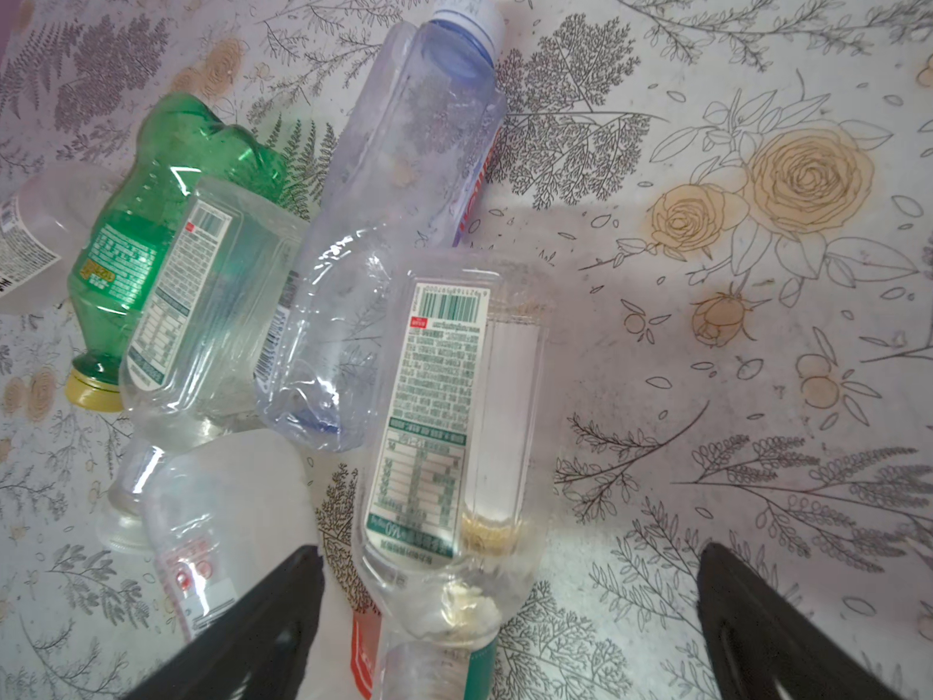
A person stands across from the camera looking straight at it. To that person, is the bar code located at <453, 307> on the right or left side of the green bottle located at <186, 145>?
left
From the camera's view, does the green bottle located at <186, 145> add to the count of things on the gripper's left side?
yes
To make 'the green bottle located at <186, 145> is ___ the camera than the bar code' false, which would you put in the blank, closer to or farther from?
closer to
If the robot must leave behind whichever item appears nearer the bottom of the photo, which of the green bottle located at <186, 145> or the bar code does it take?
the green bottle
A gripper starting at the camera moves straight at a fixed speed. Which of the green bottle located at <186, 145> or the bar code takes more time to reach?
the green bottle
